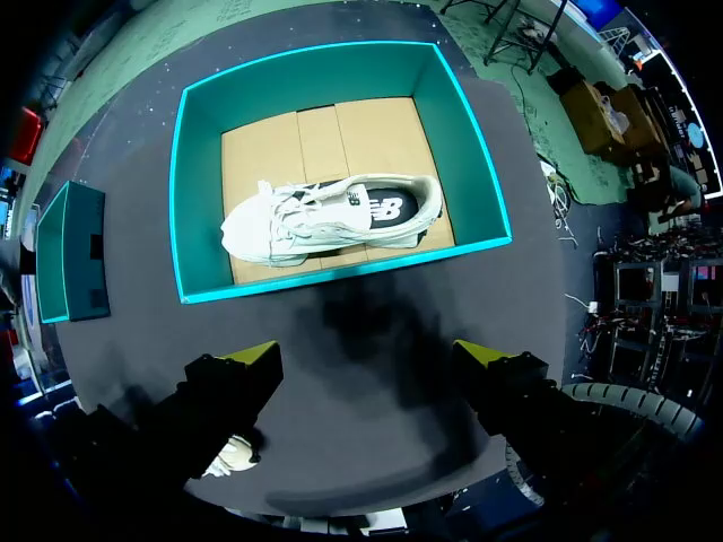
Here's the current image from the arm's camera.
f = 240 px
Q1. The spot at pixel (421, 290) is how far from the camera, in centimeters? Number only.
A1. 36.3

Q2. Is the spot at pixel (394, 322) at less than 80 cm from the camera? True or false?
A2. true

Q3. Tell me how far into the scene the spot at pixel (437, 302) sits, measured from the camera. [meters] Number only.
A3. 0.365

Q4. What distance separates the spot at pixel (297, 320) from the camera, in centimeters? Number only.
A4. 34.4

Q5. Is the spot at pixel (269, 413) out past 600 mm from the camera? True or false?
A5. false

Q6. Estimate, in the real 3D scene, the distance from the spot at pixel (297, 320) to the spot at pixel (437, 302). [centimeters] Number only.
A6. 21.9

